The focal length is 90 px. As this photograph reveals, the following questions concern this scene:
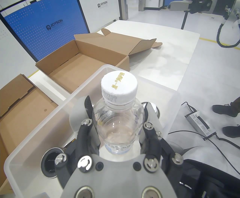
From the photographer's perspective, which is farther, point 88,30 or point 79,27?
point 88,30

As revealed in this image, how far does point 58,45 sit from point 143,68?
98.60 inches

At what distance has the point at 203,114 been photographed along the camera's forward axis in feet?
3.028

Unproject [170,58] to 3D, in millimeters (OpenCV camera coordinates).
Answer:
(225, -193, 375)

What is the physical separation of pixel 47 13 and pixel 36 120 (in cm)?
242.4

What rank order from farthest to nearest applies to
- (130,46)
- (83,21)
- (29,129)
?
(83,21) > (130,46) > (29,129)

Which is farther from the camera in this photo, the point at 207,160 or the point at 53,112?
the point at 207,160

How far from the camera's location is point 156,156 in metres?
0.067

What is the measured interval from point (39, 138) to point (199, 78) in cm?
167.8

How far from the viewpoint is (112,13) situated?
8.728 ft

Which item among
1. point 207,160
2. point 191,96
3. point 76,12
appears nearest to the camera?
point 207,160

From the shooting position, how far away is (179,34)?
0.482 metres

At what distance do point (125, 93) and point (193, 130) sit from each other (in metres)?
1.129

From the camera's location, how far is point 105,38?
1.565 ft

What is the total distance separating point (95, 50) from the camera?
384 millimetres

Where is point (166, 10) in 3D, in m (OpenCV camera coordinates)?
(1.829, -3.506, 3.127)

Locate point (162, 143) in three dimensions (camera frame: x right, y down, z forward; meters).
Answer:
(0.042, 0.038, 0.083)

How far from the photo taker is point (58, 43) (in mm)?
1965

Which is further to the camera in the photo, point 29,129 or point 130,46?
point 130,46

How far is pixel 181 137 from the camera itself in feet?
2.812

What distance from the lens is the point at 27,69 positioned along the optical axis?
173.2 centimetres

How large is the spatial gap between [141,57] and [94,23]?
294.0 cm

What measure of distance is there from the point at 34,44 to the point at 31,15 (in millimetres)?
486
